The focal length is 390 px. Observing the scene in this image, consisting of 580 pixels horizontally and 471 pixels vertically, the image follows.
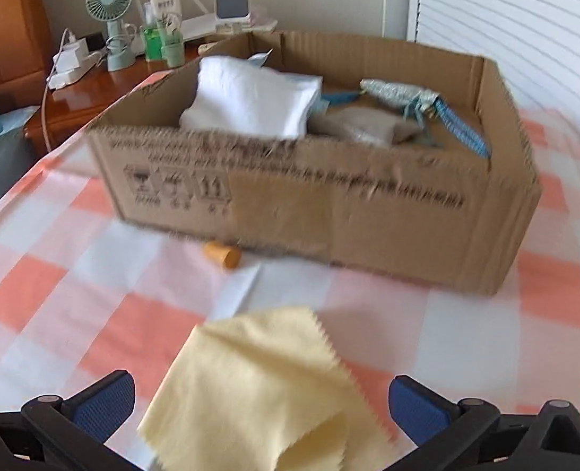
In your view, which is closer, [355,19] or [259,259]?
[259,259]

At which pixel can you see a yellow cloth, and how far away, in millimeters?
(260,404), 155 millimeters

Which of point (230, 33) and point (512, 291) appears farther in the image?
point (230, 33)

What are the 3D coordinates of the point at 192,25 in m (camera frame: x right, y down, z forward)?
(-0.208, -0.485, 0.797)

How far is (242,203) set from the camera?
21.5 centimetres

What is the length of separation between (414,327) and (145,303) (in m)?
0.152

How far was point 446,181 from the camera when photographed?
0.168 m

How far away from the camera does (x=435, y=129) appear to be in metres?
0.317

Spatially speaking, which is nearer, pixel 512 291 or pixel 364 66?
pixel 512 291

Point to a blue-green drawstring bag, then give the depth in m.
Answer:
[398,94], 0.331 m

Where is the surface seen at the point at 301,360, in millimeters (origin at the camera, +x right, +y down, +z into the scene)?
(6, 56, 174)

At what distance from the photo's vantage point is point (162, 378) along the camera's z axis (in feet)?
0.605

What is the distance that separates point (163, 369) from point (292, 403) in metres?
0.075

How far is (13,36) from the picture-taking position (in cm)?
62.4

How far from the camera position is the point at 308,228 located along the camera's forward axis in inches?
8.38

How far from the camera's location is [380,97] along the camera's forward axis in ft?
1.131

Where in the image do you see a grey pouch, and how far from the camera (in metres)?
(356, 125), 0.282 metres

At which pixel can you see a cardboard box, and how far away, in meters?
[329, 217], 0.203 meters

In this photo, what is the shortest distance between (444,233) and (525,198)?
4.5 centimetres

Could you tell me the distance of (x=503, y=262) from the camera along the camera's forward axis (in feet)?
0.621

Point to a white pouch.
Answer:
(253, 98)

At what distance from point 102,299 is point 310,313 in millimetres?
129
